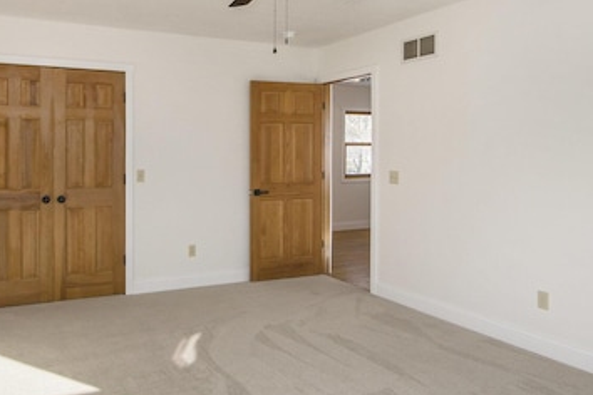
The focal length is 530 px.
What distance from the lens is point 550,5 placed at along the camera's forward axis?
3.62 m

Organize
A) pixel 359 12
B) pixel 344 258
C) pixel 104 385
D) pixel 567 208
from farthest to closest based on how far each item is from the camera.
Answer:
1. pixel 344 258
2. pixel 359 12
3. pixel 567 208
4. pixel 104 385

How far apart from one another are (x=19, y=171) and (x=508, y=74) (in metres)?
4.06

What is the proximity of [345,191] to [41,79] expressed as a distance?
19.2 ft

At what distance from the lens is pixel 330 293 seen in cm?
521

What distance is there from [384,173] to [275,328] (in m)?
1.87

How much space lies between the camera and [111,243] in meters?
4.94

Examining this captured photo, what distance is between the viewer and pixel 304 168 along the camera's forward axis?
5.81 meters

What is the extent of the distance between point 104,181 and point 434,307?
3.15 meters

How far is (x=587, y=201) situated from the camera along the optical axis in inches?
139

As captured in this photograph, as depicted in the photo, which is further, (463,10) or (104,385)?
(463,10)

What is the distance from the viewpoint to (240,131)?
552 cm

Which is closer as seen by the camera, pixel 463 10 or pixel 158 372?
pixel 158 372

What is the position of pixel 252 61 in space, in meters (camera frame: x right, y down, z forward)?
(-0.49, -1.46, 5.54)

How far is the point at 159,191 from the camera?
5.12 m

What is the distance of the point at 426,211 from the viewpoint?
469 centimetres

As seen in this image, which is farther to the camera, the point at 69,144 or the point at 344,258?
the point at 344,258

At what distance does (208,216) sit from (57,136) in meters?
1.67

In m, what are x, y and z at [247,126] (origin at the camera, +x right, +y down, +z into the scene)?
(-0.54, -0.76, 5.55)

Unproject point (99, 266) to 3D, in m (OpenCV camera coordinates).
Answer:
(-1.87, 0.66, 4.89)

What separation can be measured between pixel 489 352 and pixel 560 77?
1.89 m

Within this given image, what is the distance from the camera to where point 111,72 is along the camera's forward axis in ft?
15.8

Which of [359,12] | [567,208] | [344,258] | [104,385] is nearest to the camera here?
[104,385]
